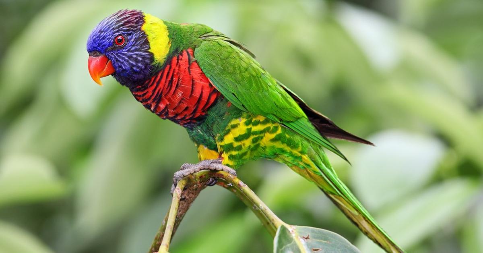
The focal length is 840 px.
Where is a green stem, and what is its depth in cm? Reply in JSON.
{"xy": [250, 201], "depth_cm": 57.9}
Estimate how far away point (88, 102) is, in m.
0.801
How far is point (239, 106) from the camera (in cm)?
68.3
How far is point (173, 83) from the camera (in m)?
0.665
